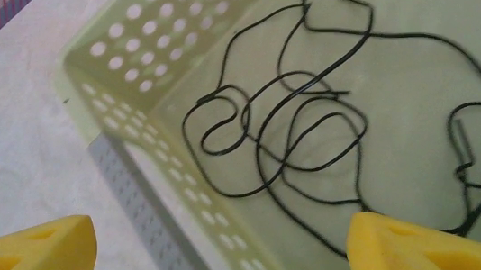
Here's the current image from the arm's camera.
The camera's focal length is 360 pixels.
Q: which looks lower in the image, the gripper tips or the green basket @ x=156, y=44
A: the gripper tips
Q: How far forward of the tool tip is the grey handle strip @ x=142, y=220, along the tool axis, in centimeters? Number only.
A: 3.1
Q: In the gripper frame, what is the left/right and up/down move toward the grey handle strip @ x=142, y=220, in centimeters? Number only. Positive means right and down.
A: [-2.9, 2.7]
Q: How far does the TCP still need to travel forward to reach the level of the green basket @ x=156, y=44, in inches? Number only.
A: 5.9
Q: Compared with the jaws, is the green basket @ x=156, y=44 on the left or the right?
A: left
